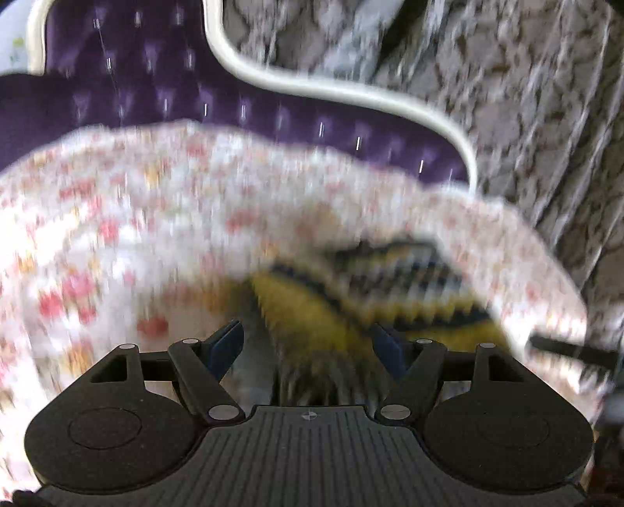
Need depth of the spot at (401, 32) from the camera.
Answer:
50.9 cm
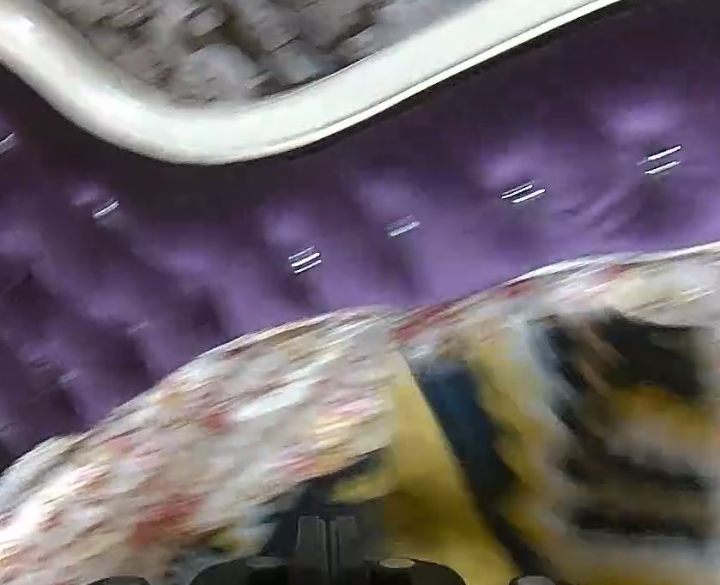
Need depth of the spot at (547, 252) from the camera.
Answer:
41.9 cm
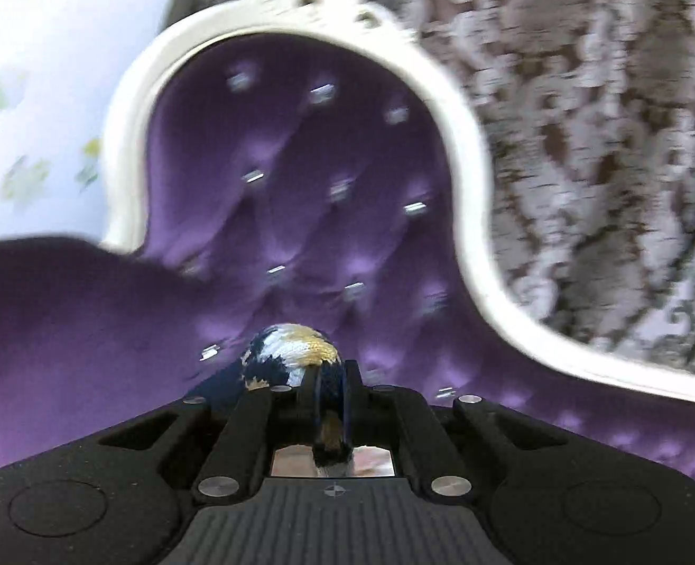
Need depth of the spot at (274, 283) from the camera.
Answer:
45.3 cm
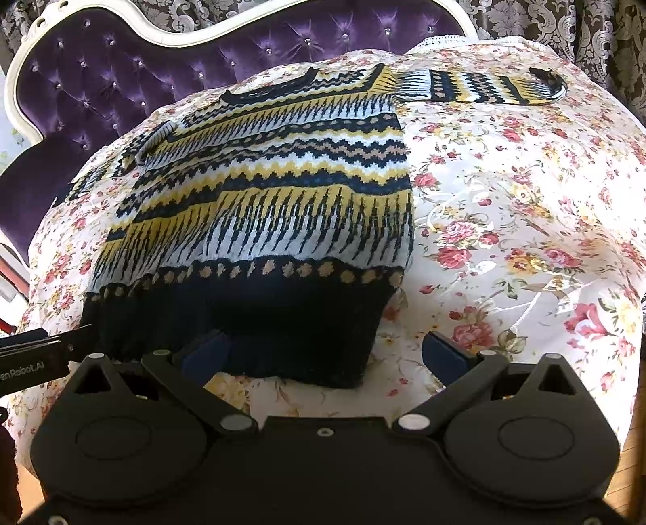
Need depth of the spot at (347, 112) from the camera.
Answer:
34.7 cm
